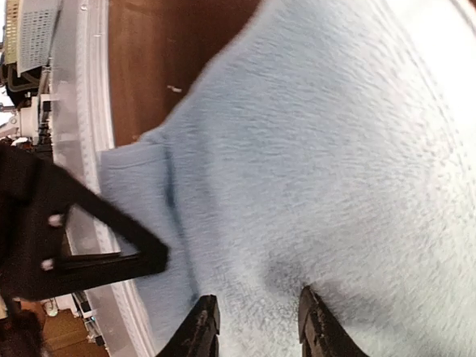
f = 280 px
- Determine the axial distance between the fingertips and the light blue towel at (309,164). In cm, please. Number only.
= 2.4
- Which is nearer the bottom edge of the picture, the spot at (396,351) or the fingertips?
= the spot at (396,351)
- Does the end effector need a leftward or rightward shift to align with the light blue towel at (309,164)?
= right
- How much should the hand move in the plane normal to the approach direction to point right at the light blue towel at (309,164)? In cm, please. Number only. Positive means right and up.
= [1.7, 4.8]
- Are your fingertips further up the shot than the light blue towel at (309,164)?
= no
